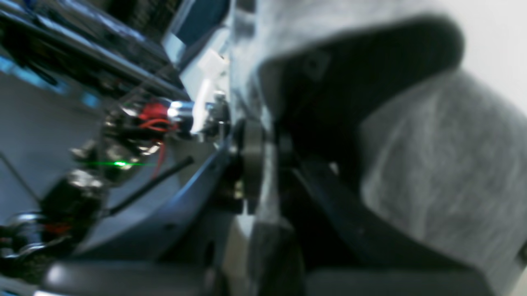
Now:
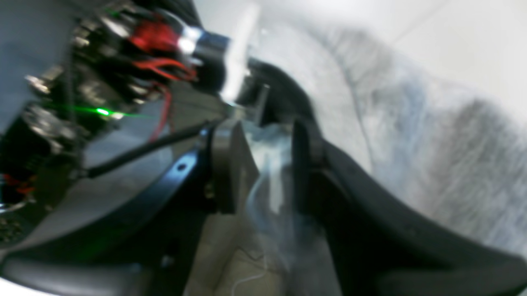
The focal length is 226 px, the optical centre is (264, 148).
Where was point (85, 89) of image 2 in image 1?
[110, 151]
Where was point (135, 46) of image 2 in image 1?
[141, 119]
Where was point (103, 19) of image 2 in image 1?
[123, 108]
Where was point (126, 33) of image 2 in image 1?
[135, 114]
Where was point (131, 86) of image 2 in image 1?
[139, 147]
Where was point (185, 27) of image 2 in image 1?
[171, 102]
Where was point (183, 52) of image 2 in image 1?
[170, 115]
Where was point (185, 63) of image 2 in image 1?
[171, 121]
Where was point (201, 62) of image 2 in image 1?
[181, 119]
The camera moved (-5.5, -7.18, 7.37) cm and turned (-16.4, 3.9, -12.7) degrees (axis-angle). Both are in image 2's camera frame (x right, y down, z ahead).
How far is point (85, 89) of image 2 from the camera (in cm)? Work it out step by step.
In image 1: (110, 151)
Lens distortion: small
With the camera's turn undone = (110, 151) rotated by (16.4, -3.9, 12.7) degrees = (87, 43)
Parallax in y = 43 − 89 = -46 px
Pixels from centre = 43 − 148 = -105 px
Depth = (focal length × move down − pixels from centre × move ahead) ÷ parallax = (226 × (-7.18) − (-105) × 7.37) ÷ (-46) = (-1622.68 − (-773.85)) ÷ (-46) = -848.83 ÷ (-46) = 18.5 cm
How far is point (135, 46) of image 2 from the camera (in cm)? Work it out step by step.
In image 1: (141, 119)
Lens distortion: small
With the camera's turn undone = (141, 119) rotated by (16.4, -3.9, 12.7) degrees = (125, 13)
Parallax in y = 13 − 46 = -33 px
Pixels from centre = 13 − 148 = -135 px
Depth = (focal length × move down − pixels from centre × move ahead) ÷ parallax = (226 × (-7.18) − (-135) × 7.37) ÷ (-33) = (-1622.68 − (-994.95)) ÷ (-33) = -627.73 ÷ (-33) = 19.0 cm
